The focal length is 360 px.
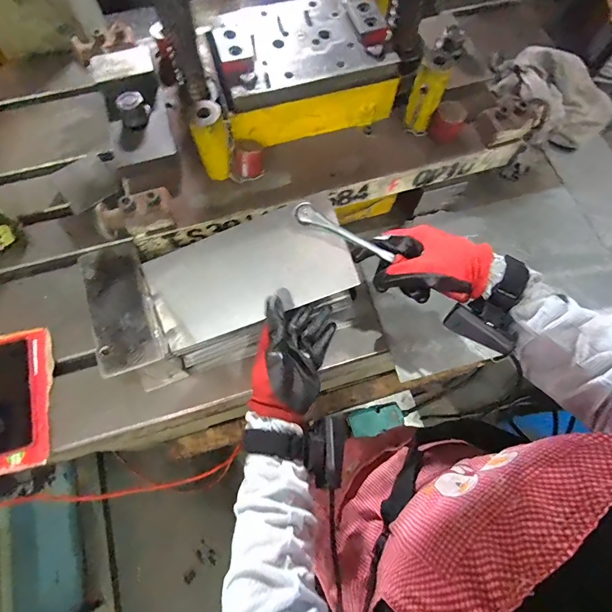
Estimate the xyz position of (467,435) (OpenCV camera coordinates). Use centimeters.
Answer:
(20.1, 16.1, 45.0)

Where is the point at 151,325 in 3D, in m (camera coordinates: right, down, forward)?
(-0.187, 0.024, 0.440)

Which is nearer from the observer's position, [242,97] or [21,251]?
[242,97]

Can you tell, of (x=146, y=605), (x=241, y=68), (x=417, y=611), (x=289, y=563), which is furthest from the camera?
(x=146, y=605)

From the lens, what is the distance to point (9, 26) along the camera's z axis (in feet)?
2.405

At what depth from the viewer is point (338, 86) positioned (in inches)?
18.65

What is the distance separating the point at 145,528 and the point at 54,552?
13.86 inches

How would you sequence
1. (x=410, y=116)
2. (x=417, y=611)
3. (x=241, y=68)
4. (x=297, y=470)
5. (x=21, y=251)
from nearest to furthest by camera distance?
(x=417, y=611)
(x=297, y=470)
(x=241, y=68)
(x=410, y=116)
(x=21, y=251)

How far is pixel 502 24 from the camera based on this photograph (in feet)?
2.880

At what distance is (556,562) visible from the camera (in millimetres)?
176

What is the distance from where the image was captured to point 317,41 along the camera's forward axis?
48.4 cm

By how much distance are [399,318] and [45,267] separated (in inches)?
23.39

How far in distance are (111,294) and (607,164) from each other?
2.905 feet

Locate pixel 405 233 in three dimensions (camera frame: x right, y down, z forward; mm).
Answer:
(112, -82, 408)

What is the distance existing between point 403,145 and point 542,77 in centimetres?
38.8

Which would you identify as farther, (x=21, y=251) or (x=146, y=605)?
(x=146, y=605)

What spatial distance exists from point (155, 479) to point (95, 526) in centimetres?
24.7

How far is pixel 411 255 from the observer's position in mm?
402

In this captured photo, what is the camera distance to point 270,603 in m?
0.284

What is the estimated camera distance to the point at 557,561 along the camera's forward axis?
0.177 m

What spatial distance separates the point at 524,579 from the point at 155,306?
1.439 feet

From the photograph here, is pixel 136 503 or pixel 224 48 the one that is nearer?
pixel 224 48

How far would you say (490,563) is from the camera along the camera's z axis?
19.0 centimetres
